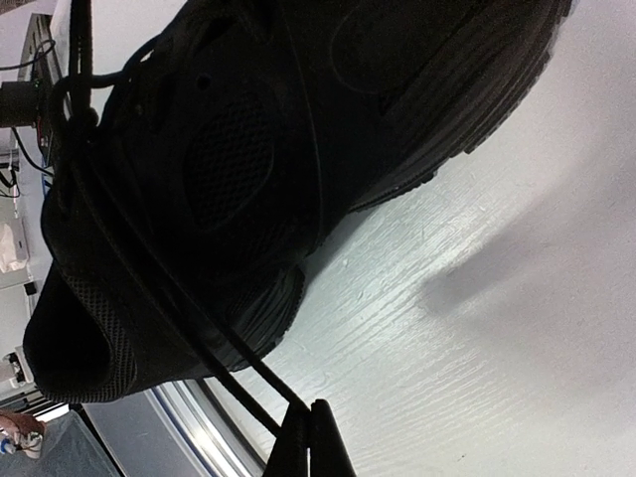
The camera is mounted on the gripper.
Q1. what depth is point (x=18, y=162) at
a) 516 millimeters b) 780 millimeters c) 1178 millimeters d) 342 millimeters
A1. a)

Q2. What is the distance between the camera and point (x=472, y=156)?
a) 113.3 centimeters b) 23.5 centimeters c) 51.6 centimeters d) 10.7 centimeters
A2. d)

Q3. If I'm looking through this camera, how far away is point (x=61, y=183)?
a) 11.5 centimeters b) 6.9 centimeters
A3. b)

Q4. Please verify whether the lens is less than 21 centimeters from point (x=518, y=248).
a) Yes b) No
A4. a)

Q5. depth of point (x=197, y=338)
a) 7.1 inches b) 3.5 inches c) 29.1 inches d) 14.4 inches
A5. b)

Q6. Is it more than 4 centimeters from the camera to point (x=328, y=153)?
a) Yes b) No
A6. a)

